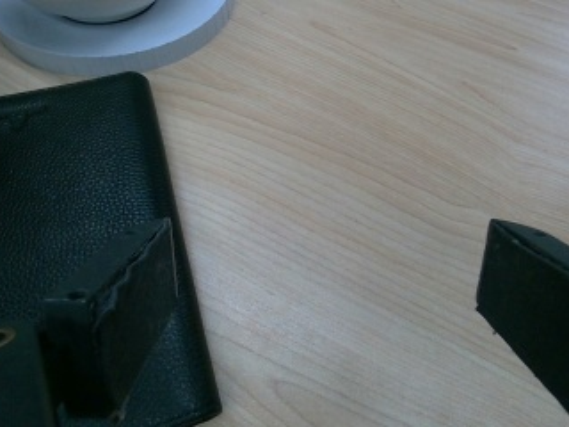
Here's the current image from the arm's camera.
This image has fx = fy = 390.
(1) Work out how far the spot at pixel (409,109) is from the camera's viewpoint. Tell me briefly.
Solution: From where the picture was taken, the spot at pixel (409,109) is about 0.241 metres away.
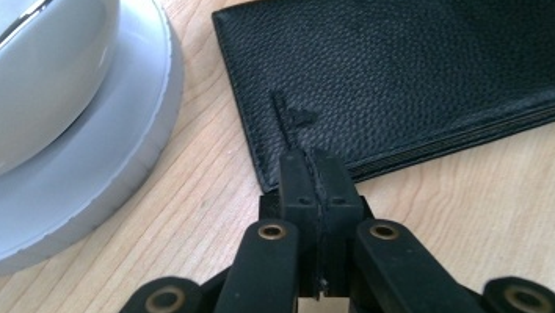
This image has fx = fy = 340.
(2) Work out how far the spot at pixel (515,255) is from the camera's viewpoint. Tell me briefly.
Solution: From where the picture was taken, the spot at pixel (515,255) is about 0.119 metres away.
